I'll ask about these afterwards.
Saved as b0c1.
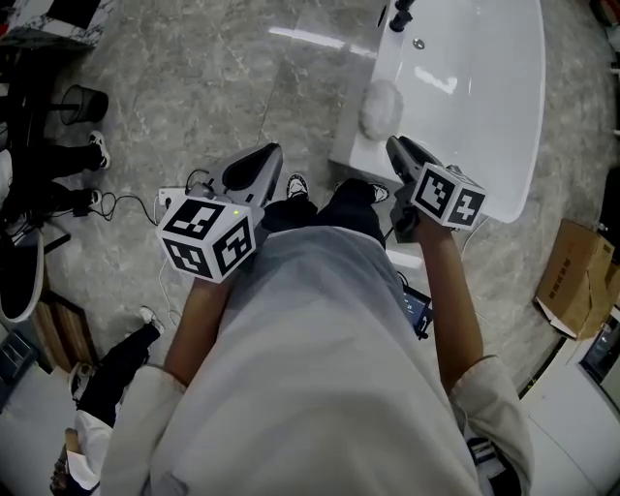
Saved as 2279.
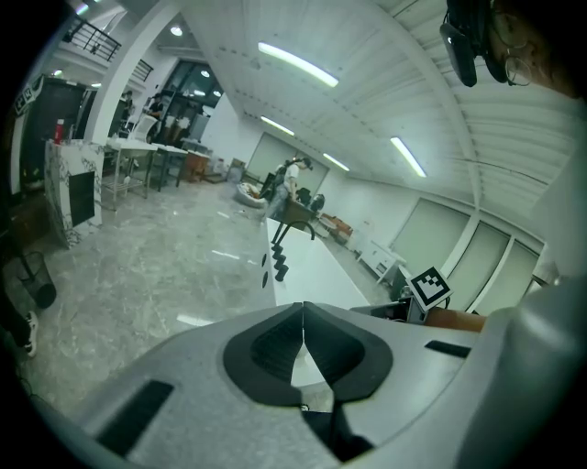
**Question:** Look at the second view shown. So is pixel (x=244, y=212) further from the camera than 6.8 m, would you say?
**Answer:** no

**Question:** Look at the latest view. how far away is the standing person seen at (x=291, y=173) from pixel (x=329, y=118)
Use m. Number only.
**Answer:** 1.91

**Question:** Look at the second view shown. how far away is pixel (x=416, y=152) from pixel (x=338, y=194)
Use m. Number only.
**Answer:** 4.04

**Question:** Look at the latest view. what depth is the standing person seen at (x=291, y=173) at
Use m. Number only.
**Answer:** 2.38

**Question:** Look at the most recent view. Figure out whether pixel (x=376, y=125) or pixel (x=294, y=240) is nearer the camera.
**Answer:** pixel (x=294, y=240)

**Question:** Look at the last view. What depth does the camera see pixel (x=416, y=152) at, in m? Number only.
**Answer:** 2.02

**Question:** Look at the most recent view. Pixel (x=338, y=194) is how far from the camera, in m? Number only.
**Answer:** 6.02

